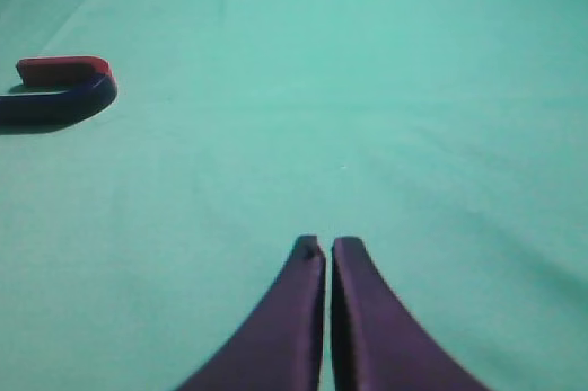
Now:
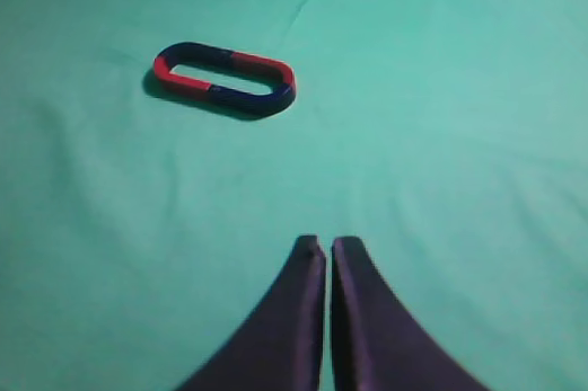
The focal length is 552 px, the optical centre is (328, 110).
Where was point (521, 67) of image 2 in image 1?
[336, 32]
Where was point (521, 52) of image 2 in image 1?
[334, 20]
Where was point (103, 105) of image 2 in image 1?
out of view
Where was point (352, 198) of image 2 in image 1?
[137, 204]
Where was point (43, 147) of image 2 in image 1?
out of view
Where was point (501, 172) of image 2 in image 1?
[332, 132]
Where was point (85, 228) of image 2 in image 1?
out of view
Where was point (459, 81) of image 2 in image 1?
[269, 56]
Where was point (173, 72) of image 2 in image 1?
out of view
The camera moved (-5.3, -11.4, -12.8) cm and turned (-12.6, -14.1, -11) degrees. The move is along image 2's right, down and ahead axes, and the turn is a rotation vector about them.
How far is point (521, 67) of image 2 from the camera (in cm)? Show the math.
Same point in image 1: (336, 32)
Lens distortion: small
Corrected for the turn = (336, 32) rotated by (12.6, 14.1, 11) degrees = (509, -86)
Shift in y = -86 - 67 = -153 px
Pixels from centre = -86 - 110 = -196 px
Depth = (focal length * move down - pixels from centre * move ahead) / shift = (552 * (-11.4) - (-196) * (-12.8)) / (-153) = (-6292.8 - 2508.8) / (-153) = -8801.6 / (-153) = 57.5 cm
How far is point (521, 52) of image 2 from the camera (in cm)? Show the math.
Same point in image 1: (334, 20)
Lens distortion: small
Corrected for the turn = (334, 20) rotated by (12.6, 14.1, 11) degrees = (509, -101)
Shift in y = -101 - 52 = -153 px
Pixels from centre = -101 - 110 = -211 px
Depth = (focal length * move down - pixels from centre * move ahead) / shift = (552 * (-11.4) - (-211) * (-12.8)) / (-153) = (-6292.8 - 2700.8) / (-153) = -8993.6 / (-153) = 58.8 cm
